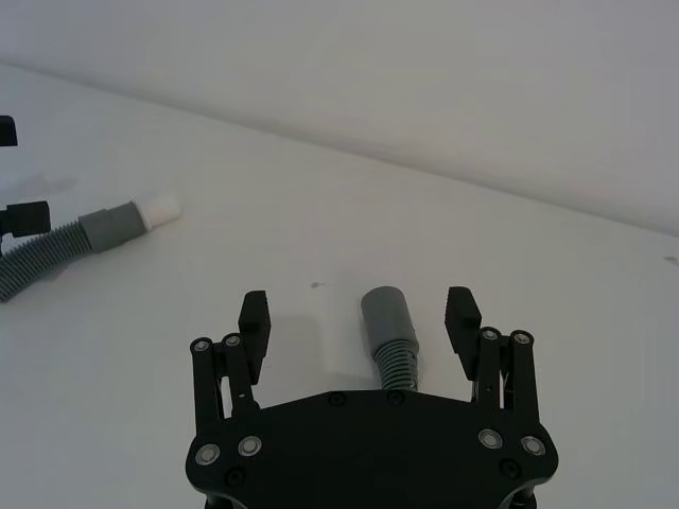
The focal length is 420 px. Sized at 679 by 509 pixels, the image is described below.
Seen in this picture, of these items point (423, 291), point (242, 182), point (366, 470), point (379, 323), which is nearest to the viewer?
point (366, 470)

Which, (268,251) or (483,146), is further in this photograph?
(483,146)

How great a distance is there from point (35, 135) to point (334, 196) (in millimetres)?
299

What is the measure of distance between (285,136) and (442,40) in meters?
0.178

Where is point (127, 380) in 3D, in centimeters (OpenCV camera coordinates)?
(-12.8, 7.6, 24.8)

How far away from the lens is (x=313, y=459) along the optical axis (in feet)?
0.329

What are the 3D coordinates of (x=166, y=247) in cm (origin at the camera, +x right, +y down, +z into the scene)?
(-13.5, -0.5, 31.9)

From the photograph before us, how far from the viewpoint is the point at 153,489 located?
210 millimetres

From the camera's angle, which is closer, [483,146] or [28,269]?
[28,269]

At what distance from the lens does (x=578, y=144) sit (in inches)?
13.78

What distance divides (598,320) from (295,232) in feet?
0.771

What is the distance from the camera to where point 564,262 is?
33.2 centimetres

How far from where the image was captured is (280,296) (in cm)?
29.6

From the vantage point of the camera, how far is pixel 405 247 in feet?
1.097

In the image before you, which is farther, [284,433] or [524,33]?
[524,33]

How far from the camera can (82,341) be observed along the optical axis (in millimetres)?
262

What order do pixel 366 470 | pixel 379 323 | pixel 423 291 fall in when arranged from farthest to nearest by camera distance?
1. pixel 423 291
2. pixel 379 323
3. pixel 366 470

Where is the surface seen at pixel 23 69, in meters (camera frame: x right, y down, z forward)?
(-0.369, -0.215, 0.480)

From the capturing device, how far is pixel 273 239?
1.088ft

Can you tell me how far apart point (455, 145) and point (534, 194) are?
0.088 m

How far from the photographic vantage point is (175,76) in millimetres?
434

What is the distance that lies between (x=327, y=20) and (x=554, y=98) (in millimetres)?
199

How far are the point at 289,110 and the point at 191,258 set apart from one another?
0.193m
